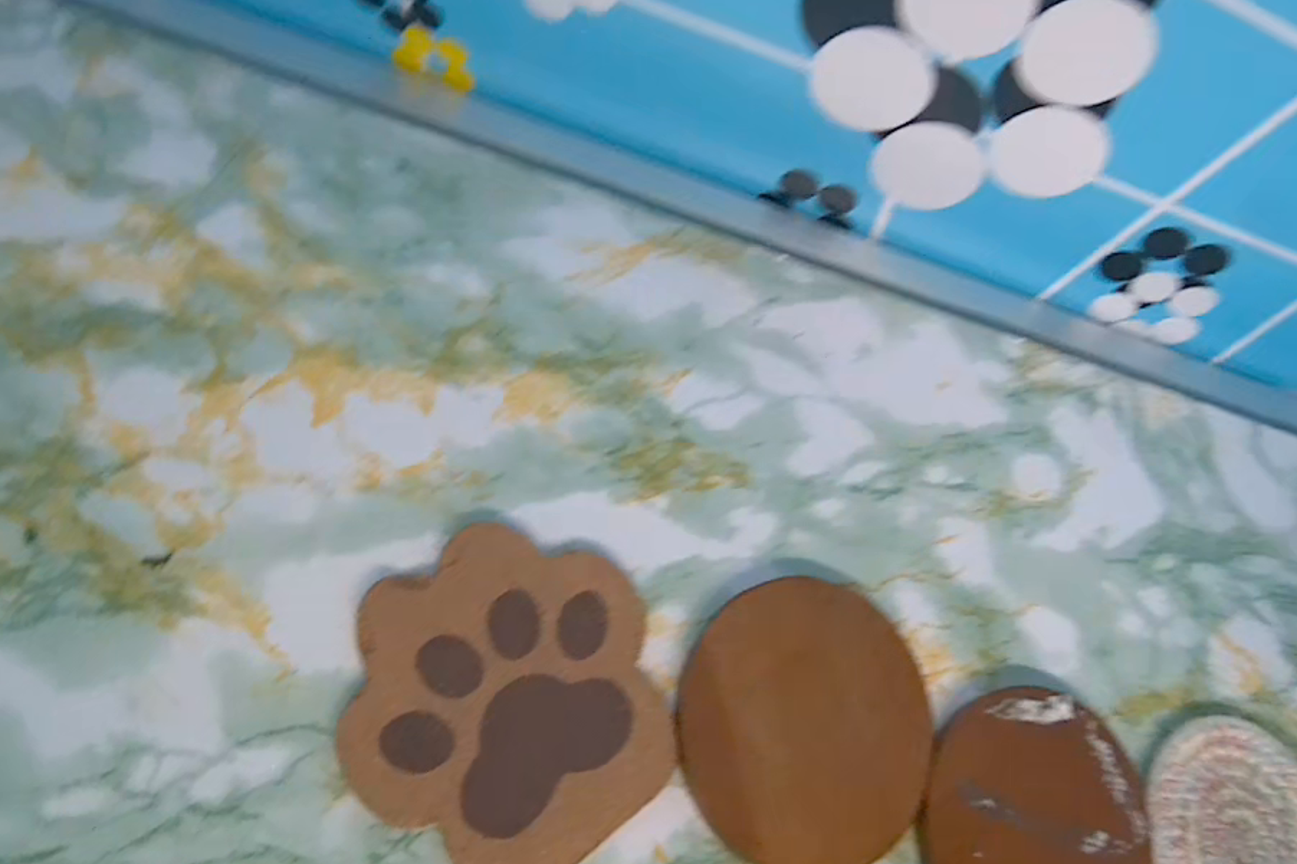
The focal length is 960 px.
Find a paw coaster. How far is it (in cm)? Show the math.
Location: (505, 706)
Endpoints: (395, 578), (616, 826)
Size in the image = sqrt((616 - 395)^2 + (826 - 578)^2) = 332 px
Real size ≈ 11.8 cm
Distance from the camera = focal length * real size / size in the image = 960 * 11.8 / 332 = 34.1 cm
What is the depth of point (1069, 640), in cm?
45.3
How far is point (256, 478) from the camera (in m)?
0.360
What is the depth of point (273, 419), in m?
0.369
